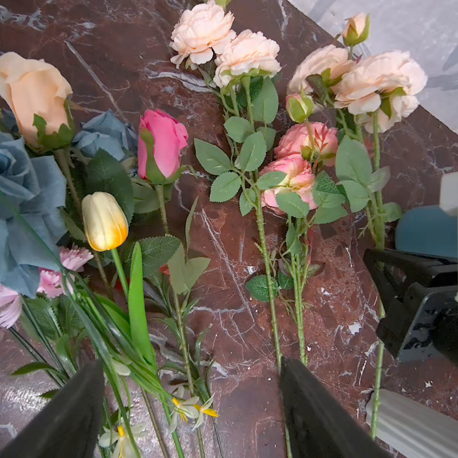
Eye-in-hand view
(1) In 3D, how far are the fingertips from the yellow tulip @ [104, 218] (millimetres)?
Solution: 134
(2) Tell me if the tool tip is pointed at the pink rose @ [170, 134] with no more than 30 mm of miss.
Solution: No
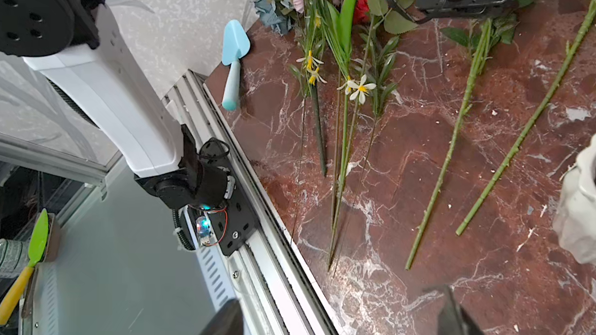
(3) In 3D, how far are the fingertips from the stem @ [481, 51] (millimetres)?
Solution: 385
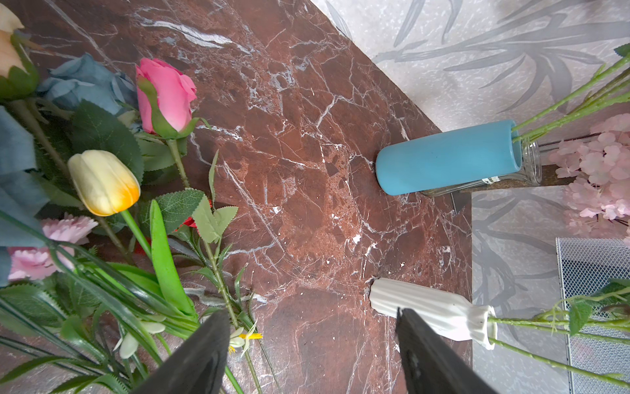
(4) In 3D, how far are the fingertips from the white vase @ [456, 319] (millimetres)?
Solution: 303
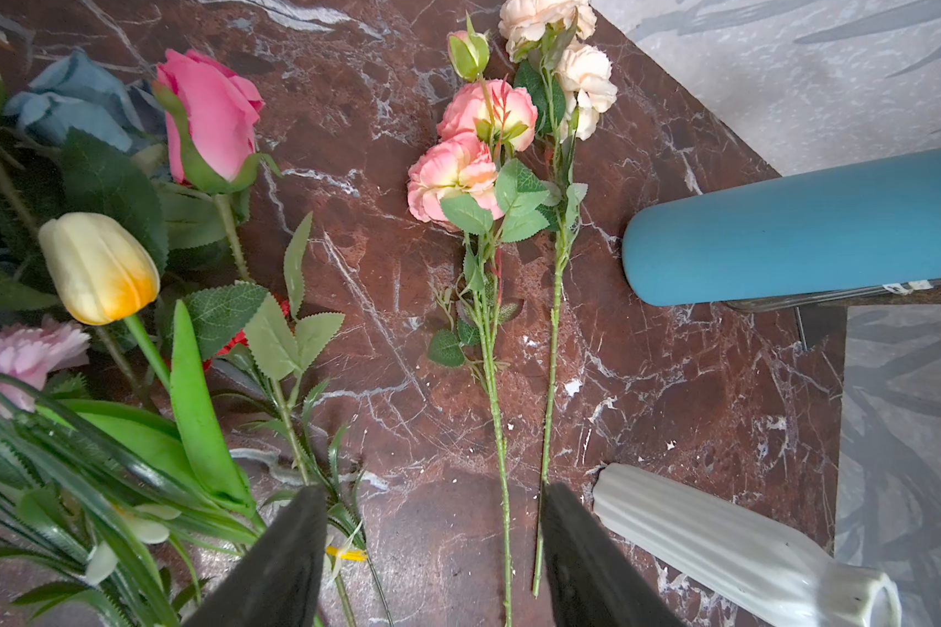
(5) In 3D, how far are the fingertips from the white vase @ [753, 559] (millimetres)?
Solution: 280
